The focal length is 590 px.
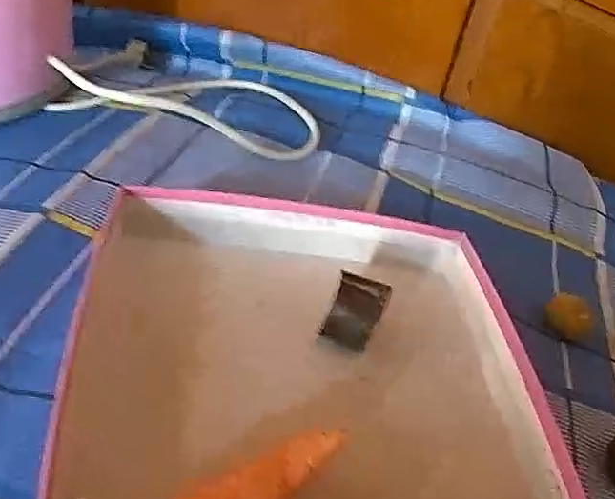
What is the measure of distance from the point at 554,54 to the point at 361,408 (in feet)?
1.322

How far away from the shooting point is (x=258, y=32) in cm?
52.9

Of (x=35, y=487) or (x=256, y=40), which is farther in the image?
(x=256, y=40)

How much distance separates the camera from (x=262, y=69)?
53.0 centimetres

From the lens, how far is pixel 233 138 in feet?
1.251

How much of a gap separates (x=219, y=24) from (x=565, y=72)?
317 mm

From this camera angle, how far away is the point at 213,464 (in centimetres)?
20.0

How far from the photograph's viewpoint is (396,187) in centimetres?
40.4

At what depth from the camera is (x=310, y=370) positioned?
0.249 m

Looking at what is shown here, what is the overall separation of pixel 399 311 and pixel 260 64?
0.323 meters

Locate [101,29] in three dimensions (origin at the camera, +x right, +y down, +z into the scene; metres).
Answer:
(-0.196, -0.226, 0.525)

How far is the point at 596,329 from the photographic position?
33.8cm

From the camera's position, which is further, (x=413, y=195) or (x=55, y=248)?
(x=413, y=195)

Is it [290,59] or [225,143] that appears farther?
[290,59]

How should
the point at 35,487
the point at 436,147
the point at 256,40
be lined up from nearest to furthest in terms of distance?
the point at 35,487 → the point at 436,147 → the point at 256,40

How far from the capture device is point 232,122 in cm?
43.8

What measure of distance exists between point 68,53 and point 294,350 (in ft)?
1.096

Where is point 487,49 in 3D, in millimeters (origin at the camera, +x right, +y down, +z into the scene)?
(158, -191, 498)

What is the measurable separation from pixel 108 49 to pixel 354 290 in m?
0.409

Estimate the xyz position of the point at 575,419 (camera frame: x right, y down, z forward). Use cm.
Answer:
(13.7, 8.1, 26.8)

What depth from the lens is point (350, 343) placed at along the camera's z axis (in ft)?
0.853

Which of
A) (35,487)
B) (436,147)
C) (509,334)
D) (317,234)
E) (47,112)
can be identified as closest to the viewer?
(35,487)
